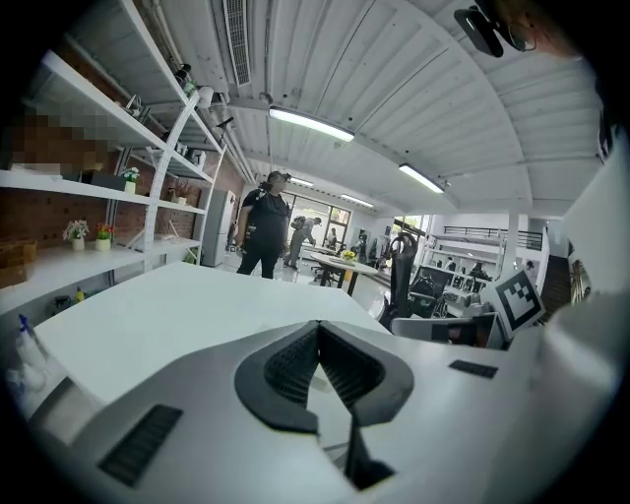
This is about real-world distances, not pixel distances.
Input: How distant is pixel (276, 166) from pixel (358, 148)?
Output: About 99.8 in, straight-line.
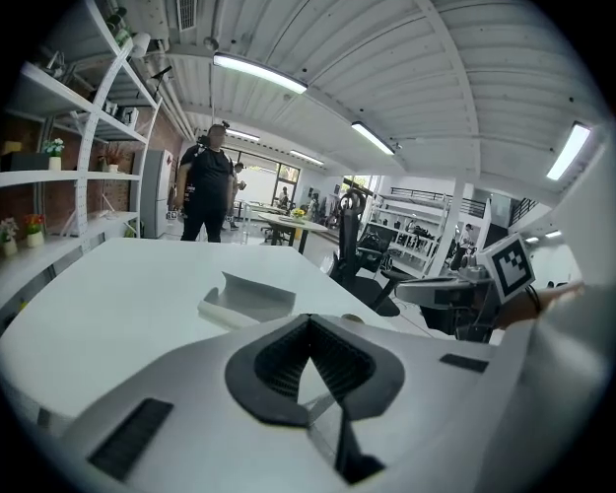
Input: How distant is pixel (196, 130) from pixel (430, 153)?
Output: About 253.6 in, straight-line.
